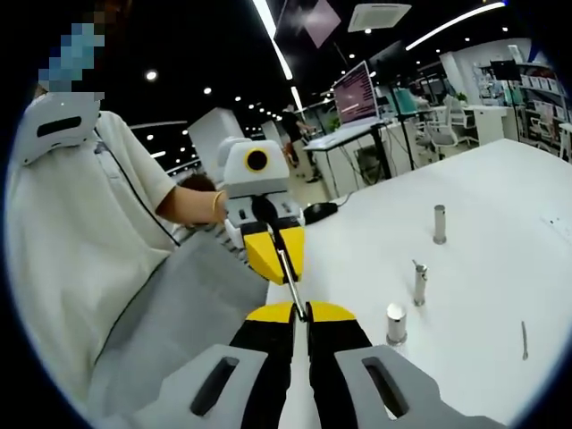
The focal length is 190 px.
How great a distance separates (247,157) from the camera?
7.58 inches

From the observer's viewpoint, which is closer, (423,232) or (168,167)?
(423,232)

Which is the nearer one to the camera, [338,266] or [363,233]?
[338,266]

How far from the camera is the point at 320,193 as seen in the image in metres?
3.081

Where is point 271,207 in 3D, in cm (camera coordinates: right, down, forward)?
(-2.6, -1.2, 20.8)

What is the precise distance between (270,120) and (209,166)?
2.407m

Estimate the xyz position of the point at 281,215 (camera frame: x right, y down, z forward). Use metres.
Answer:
(-0.013, -0.003, 0.183)

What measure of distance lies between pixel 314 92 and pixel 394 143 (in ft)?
13.598

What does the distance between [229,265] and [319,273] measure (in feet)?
0.535

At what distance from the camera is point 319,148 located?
2.045 feet

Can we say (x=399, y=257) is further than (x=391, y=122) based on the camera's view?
No

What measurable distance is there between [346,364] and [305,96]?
599.7 cm

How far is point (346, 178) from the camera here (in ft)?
6.671

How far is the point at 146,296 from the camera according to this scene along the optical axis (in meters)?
0.186

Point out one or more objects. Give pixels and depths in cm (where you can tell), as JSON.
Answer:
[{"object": "loose cotter pin", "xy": [525, 340]}, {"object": "thin cotter pin", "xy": [290, 277], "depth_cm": 11.9}]

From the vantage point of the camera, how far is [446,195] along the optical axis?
34.1 cm

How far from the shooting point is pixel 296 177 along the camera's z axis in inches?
189.86

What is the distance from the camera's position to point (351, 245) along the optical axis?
1.167 ft
